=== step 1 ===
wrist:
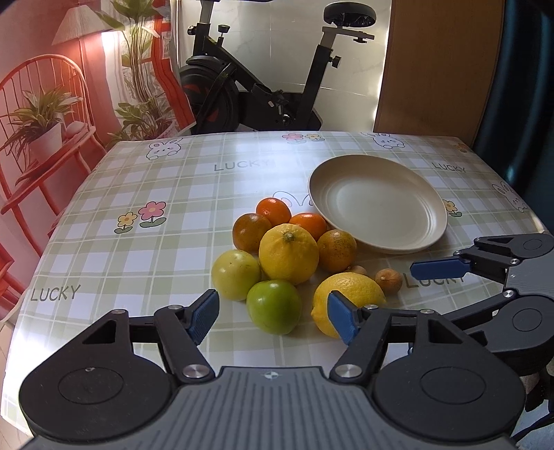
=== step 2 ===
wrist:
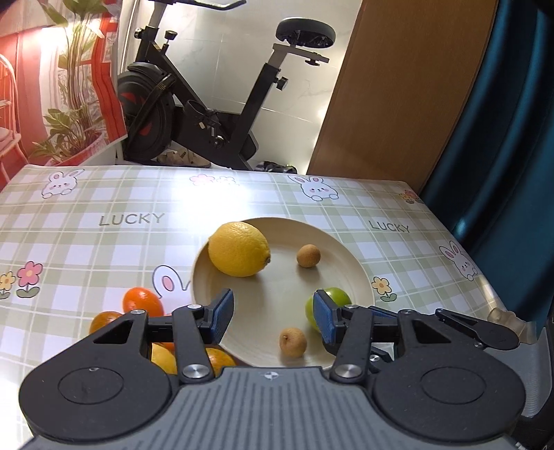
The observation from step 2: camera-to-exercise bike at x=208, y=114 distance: 751 mm
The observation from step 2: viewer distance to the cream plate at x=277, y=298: 264 mm
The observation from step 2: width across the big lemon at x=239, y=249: 58 mm
